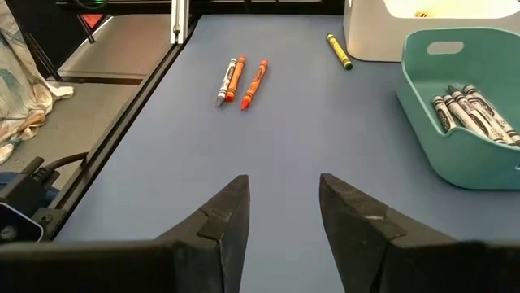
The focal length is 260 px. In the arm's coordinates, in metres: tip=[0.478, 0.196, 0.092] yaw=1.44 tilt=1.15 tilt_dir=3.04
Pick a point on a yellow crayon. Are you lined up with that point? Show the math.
Yellow crayon: pixel (345, 61)
Where the gripper would land if lowered vertically: (285, 271)
Gap right in the image ≈ 0.091 m
Gap up in the image ≈ 0.234 m
Image right, in the arm's axes = (cos(yaw), sin(yaw)) = (cos(1.44), sin(1.44)) = (0.130, 0.991)
Image up, in the arm's axes = (-sin(yaw), cos(yaw)) = (-0.991, 0.130)
Move = gap right × image right + gap up × image up = 0.091 × (0.130, 0.991) + 0.234 × (-0.991, 0.130) = (-0.220, 0.121) m
New position = tip + move = (0.478, 0.196) + (-0.220, 0.121) = (0.258, 0.317) m
Length of the move = √((-0.220)² + 0.121²) = 0.251 m
Lined up (within 0.02 m)? 0.251 ≥ 0.02, so no
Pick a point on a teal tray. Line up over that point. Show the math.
Teal tray: pixel (475, 163)
Where the gripper would land if lowered vertically: (285, 271)
Gap right in the image ≈ 0.132 m
Gap up in the image ≈ 0.051 m
Image right, in the arm's axes = (cos(yaw), sin(yaw)) = (cos(1.44), sin(1.44)) = (0.130, 0.991)
Image up, in the arm's axes = (-sin(yaw), cos(yaw)) = (-0.991, 0.130)
Move = gap right × image right + gap up × image up = 0.132 × (0.130, 0.991) + 0.051 × (-0.991, 0.130) = (-0.033, 0.137) m
New position = tip + move = (0.478, 0.196) + (-0.033, 0.137) = (0.445, 0.333) m
Length of the move = √((-0.033)² + 0.137²) = 0.141 m
Lined up already (within 0.02 m)? 0.141 ≥ 0.02, so no
